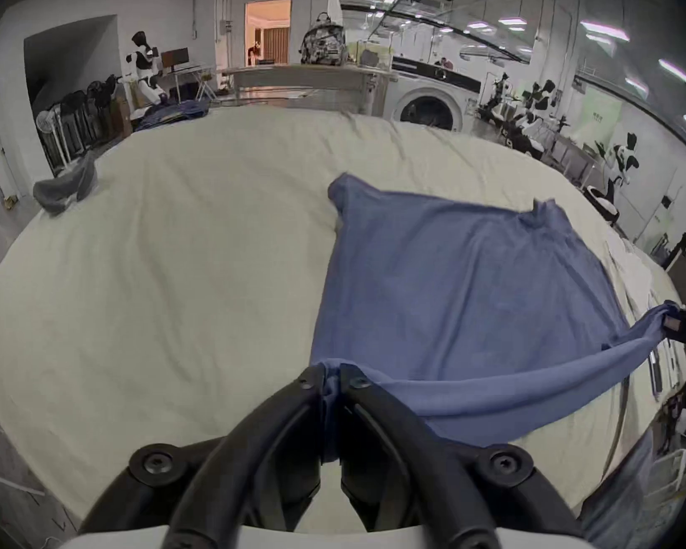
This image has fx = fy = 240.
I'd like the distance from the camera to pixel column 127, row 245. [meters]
0.245
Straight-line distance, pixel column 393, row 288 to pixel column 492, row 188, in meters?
0.439
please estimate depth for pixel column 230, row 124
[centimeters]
57.9
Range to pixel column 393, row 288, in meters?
0.274
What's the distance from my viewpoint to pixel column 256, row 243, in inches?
11.2
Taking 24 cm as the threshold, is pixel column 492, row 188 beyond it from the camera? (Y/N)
Y
